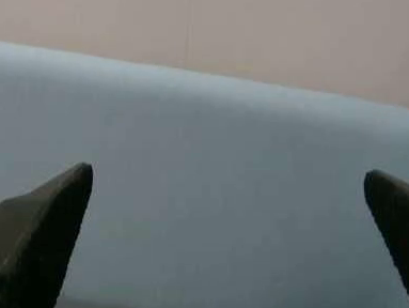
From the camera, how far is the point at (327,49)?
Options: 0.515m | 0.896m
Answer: 0.515m
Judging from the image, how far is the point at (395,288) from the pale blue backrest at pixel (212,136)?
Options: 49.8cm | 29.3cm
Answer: 29.3cm
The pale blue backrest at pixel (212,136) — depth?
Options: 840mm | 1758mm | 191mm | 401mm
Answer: 401mm
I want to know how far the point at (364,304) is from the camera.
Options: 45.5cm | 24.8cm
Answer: 45.5cm
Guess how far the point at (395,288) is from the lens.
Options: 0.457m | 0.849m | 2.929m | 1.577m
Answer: 0.457m
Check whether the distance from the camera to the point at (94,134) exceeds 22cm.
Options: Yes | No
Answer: Yes
